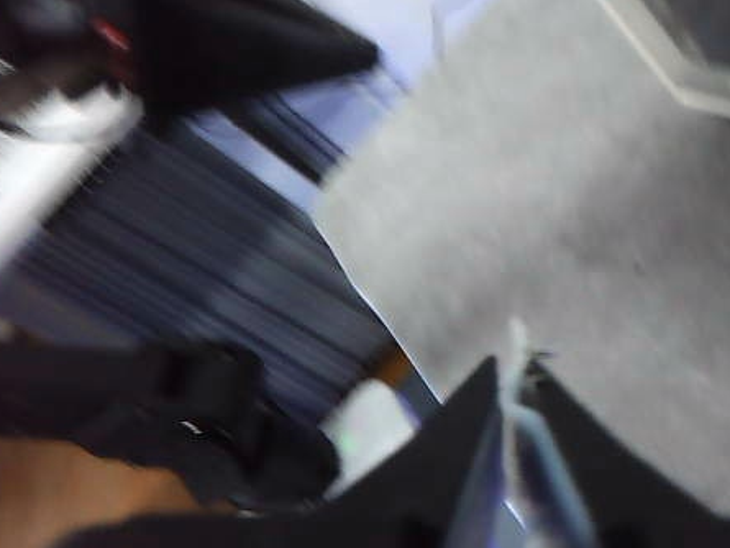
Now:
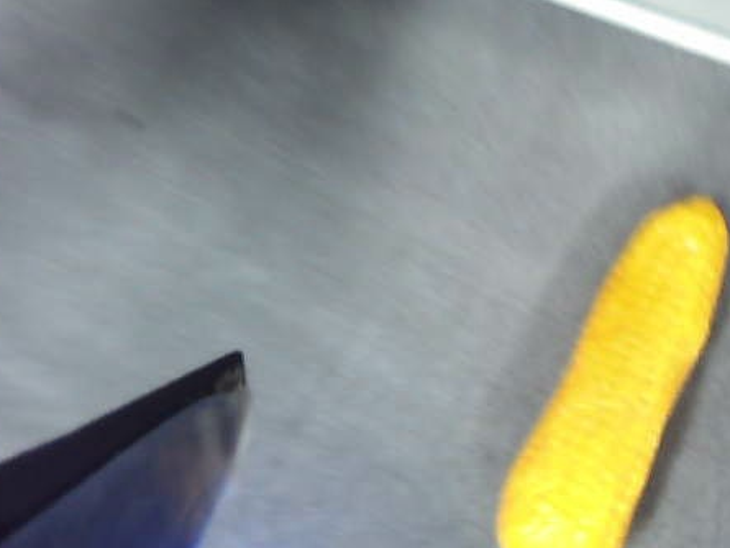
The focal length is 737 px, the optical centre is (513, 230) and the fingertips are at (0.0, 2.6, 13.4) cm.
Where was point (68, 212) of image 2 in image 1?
[589, 325]
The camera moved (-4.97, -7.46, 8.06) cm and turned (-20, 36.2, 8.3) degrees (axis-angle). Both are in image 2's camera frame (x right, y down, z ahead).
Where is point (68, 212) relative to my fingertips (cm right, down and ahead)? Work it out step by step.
In image 1: (589, 325)
Lens distortion: small
Corrected for the turn = (589, 325) rotated by (20, -36.2, -8.3) degrees = (69, 76)
Shift in y = 76 - 212 = -136 px
Pixels from centre = 76 - 230 = -154 px
Depth = (focal length * move down - pixels from centre * move ahead) / shift = (737 * (-7.46) - (-154) * 8.06) / (-136) = (-5498.02 - (-1241.24)) / (-136) = -4256.78 / (-136) = 31.3 cm
Right of the camera: about -18.7 cm
Down from the camera: about -0.8 cm
Offset = (right, down, depth) - fingertips = (-18.7, -0.8, 31.3) - (0.0, 2.6, 13.4) = (-18.7, -3.4, 17.9) cm
Would the fingertips close on that exact spot? no
